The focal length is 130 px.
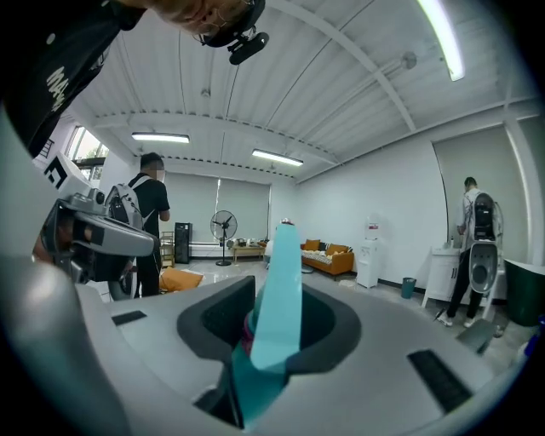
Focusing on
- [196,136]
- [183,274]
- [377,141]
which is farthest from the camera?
[196,136]

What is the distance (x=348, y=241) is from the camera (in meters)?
2.679

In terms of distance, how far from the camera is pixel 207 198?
3597 mm

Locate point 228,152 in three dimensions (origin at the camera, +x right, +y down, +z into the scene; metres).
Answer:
(-1.134, -1.592, 2.984)

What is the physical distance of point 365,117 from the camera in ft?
4.994

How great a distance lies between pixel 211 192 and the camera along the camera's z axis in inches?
143.99

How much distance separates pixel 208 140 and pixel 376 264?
418.0 cm

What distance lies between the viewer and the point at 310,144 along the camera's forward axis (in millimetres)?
2531

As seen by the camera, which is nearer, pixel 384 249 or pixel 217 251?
pixel 384 249

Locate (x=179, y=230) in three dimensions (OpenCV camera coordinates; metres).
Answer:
(-2.309, 0.371, 2.734)

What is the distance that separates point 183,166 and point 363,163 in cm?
474.3

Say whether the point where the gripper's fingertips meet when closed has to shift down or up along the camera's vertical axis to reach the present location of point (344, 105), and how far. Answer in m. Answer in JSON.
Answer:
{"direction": "up", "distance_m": 1.684}

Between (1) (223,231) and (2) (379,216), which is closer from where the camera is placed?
(2) (379,216)

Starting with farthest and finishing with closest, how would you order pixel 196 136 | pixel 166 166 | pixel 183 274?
pixel 166 166 → pixel 196 136 → pixel 183 274

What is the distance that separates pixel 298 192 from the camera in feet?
14.916

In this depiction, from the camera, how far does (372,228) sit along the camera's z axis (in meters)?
1.972

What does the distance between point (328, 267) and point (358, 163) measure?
240.0 cm

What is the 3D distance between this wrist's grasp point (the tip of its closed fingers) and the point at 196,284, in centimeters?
167.5

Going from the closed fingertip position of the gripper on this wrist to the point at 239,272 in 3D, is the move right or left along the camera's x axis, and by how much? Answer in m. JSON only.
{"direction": "left", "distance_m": 0.721}

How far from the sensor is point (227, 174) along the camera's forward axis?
3.735m

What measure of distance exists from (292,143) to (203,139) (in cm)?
192.7

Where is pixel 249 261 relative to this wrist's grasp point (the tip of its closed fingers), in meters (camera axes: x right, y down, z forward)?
(-0.649, 1.239, 3.363)

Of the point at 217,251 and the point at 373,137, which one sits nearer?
the point at 373,137

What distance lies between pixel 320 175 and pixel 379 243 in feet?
8.002

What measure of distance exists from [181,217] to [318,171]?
4196 millimetres

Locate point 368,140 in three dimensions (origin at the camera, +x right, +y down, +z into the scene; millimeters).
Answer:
(1949, -1543, 2049)

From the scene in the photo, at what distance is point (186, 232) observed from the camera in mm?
2803
